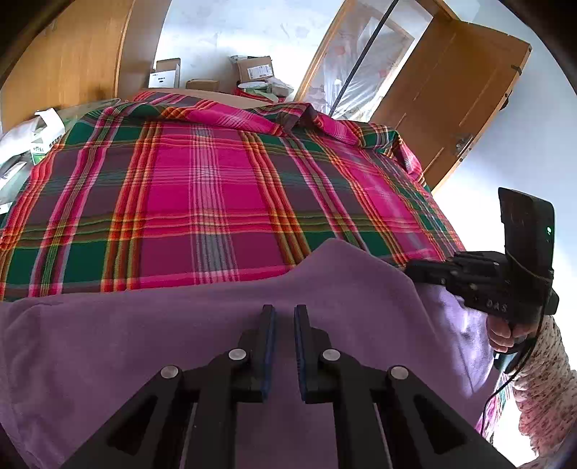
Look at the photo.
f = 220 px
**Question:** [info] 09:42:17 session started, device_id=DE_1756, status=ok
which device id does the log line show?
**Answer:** the device id is DE_1756.

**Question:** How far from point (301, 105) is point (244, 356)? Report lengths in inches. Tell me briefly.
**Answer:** About 14.8 inches.

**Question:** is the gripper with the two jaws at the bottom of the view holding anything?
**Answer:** no, its jaws are open and it doesn't seem to be gripping anything.

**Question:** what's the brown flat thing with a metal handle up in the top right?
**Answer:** it looks like a wooden door.

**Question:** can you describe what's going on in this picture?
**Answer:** a purple piece of fabric is spread over a bed with a red and green plaid cover, with an open black gripper in the foreground. on the right, someone's hand holds another black device up against the fabric. there are some boxes, a wooden door and pale walls in the background.

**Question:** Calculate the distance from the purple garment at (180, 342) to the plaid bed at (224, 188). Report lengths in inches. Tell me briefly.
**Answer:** Somewhere around 6.1 inches.

